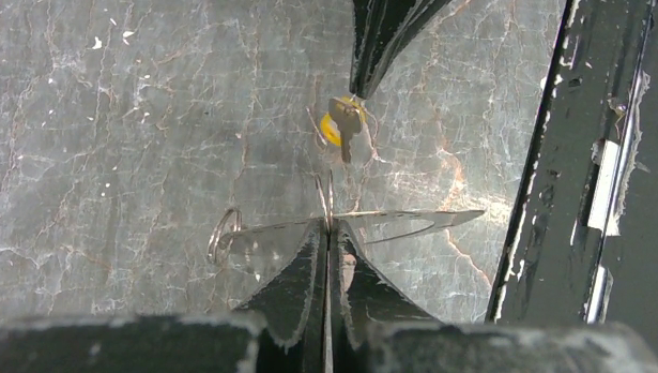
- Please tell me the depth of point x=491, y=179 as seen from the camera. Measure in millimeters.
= 343
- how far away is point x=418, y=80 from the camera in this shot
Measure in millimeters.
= 359
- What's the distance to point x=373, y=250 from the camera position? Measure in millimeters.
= 333
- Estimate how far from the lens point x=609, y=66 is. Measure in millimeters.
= 360
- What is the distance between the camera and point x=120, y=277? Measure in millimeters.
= 331
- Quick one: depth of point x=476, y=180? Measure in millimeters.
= 343
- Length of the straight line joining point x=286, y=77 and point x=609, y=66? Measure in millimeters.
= 257
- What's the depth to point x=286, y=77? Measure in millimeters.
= 360
